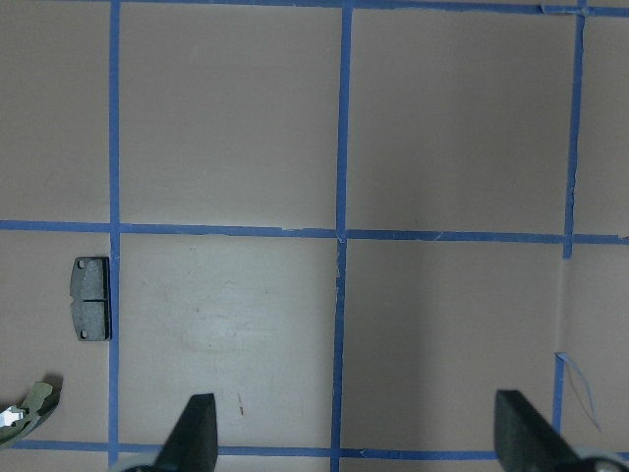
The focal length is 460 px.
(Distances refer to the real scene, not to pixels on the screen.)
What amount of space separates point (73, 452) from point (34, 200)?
0.907 feet

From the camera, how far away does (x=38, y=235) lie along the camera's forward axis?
481 mm

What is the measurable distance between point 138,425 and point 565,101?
0.573 m

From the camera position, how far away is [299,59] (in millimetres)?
474

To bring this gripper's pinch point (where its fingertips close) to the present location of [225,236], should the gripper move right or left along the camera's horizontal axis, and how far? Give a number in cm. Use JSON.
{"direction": "left", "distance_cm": 11.0}

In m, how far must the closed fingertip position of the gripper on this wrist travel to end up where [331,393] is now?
0.352

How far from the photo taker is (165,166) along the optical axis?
0.479m

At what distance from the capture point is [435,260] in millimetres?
487

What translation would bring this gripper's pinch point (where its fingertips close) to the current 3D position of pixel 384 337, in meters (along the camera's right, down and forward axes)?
(0.060, 0.050, 0.331)

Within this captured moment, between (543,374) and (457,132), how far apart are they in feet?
0.913

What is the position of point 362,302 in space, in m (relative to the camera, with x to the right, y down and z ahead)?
(0.048, 0.069, 0.489)

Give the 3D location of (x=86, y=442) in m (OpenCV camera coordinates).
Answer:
(-0.250, 0.222, 0.494)

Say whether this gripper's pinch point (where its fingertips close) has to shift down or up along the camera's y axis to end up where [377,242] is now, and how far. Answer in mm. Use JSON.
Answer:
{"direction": "up", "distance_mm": 53}

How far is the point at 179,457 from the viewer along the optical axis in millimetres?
111

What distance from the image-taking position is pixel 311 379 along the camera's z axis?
0.493 meters

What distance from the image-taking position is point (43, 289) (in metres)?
0.484

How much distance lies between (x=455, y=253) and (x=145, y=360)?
35.1 centimetres

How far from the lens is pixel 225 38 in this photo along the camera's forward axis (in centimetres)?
47.2

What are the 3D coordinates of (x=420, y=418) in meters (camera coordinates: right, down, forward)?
(0.112, 0.197, 0.497)

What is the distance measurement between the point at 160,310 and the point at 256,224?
13.7 centimetres

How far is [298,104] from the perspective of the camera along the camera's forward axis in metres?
0.477

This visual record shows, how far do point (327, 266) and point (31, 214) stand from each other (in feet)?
1.040
